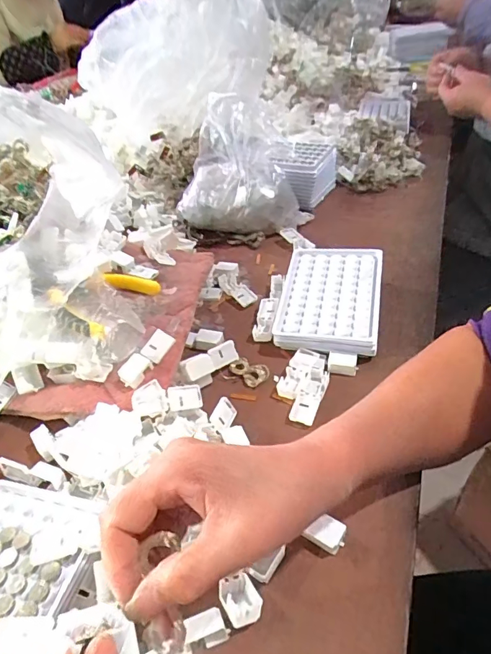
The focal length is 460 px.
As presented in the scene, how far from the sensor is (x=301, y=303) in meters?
0.453

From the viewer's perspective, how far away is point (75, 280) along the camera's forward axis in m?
0.438

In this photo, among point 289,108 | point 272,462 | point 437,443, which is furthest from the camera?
point 289,108

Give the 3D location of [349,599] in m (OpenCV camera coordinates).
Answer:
(0.063, 0.165, 0.276)

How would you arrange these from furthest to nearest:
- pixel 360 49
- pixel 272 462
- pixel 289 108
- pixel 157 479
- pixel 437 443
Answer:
pixel 360 49 > pixel 289 108 > pixel 437 443 > pixel 272 462 > pixel 157 479

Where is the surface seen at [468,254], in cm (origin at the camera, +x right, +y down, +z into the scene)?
(42.2, -13.6, 86.2)

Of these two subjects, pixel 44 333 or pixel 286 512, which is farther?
pixel 44 333

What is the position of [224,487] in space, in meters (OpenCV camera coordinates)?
(-0.010, 0.075, 0.212)

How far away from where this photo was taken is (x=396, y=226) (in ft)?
1.974

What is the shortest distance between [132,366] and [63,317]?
0.076m

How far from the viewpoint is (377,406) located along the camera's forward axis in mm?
290

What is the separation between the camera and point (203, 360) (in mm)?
403

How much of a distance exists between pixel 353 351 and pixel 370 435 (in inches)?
6.08

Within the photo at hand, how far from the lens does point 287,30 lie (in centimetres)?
114.2

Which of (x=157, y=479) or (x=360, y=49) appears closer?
(x=157, y=479)

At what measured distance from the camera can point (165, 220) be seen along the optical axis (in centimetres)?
59.2

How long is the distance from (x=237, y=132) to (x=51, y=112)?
254 mm

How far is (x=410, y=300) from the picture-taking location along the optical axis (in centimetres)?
48.7

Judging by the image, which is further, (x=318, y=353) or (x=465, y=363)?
(x=318, y=353)

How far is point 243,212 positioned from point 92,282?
23.2 cm

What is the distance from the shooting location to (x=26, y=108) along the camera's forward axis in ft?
1.147

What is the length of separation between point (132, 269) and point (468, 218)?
68.5 centimetres

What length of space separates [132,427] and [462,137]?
2.791 feet
